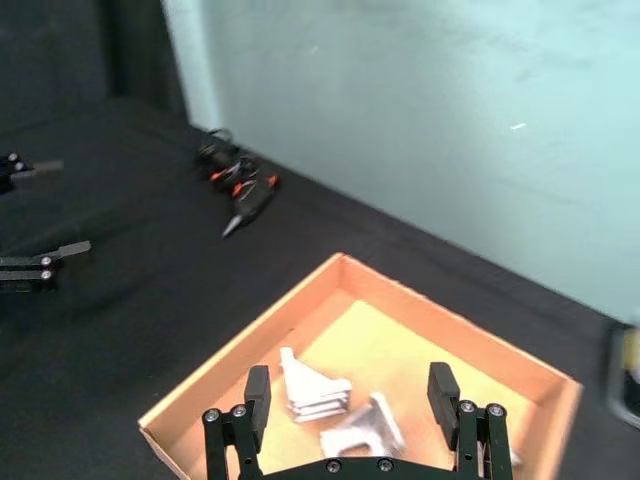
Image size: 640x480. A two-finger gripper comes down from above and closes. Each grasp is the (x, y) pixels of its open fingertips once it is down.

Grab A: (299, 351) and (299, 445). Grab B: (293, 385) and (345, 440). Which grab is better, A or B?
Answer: A

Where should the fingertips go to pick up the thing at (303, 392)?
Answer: [[267, 437], [338, 375]]

